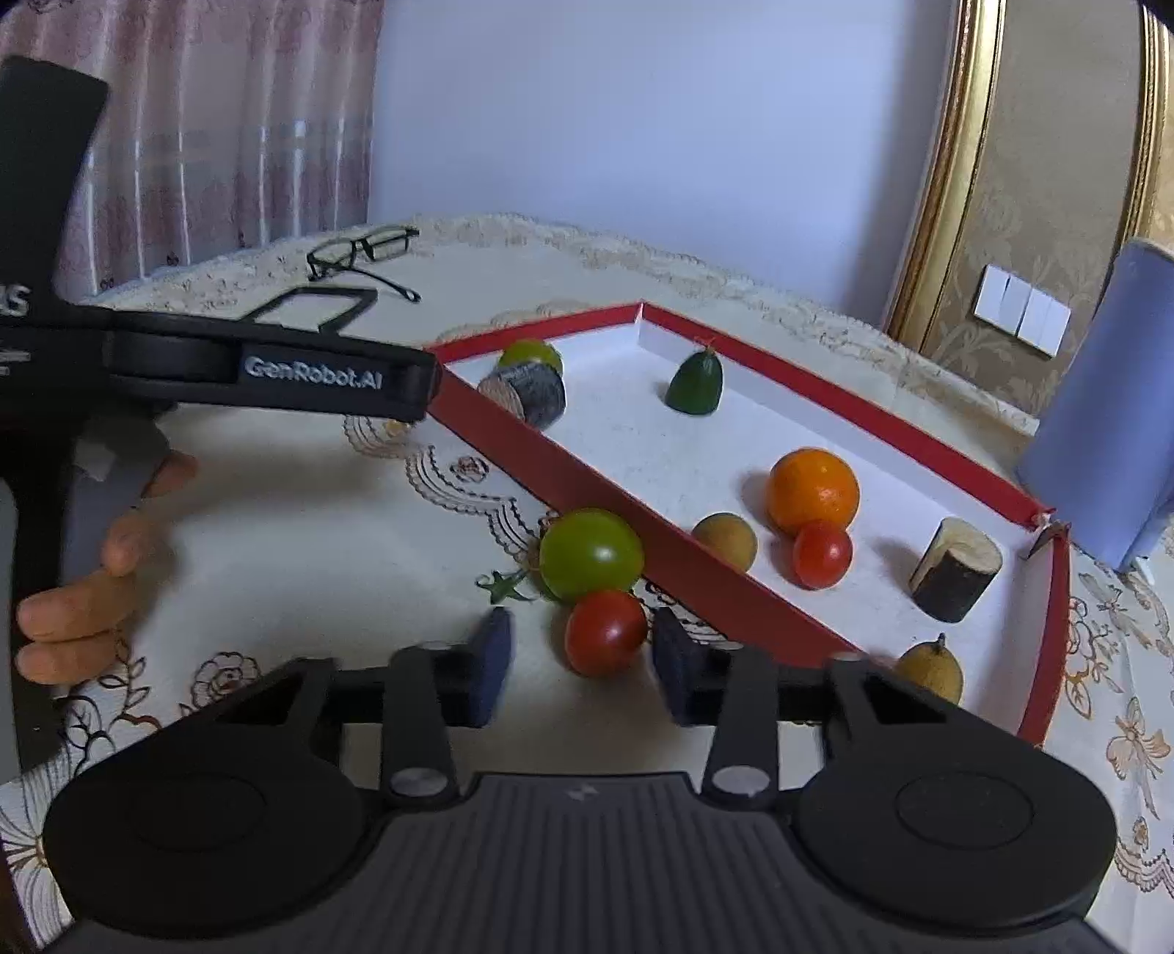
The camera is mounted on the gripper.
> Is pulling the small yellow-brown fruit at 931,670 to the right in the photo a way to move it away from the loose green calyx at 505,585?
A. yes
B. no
A
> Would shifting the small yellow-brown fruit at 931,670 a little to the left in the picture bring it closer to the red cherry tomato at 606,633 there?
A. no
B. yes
B
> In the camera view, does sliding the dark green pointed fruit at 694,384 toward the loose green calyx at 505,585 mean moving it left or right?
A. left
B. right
A
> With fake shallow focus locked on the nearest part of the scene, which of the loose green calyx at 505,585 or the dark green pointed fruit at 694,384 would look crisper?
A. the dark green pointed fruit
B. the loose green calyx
B
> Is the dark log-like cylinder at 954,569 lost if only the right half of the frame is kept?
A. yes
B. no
B
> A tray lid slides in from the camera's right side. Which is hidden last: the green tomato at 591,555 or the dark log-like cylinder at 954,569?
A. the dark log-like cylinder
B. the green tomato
B
